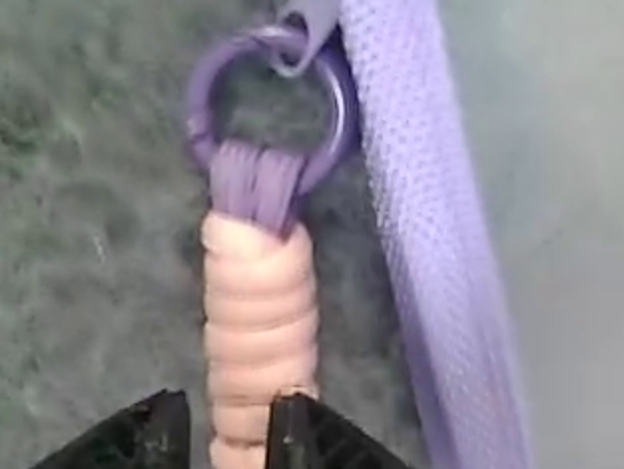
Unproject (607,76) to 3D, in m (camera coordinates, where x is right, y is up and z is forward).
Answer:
(0.043, 0.023, 0.139)

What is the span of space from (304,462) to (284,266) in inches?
1.14

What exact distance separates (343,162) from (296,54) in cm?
1.9

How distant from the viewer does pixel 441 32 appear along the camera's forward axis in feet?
0.44

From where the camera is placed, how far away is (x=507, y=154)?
141 millimetres

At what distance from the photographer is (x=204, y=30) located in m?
0.14

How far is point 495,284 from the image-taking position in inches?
5.54

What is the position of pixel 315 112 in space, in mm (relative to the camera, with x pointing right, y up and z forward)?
(1, 19, 142)

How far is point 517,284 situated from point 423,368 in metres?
0.02

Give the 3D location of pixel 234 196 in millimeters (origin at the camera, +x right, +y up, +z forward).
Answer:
(-11, 6, 133)

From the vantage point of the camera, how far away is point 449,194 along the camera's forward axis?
5.33 inches

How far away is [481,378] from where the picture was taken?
0.469 ft

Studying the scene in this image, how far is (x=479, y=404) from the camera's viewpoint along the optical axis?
5.67 inches

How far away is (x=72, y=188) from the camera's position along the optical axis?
0.464 ft

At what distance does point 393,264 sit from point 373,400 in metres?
0.03

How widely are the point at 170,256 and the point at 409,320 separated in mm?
40

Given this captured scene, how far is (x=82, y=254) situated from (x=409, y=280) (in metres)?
0.05

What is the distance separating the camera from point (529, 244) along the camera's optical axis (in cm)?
14.6
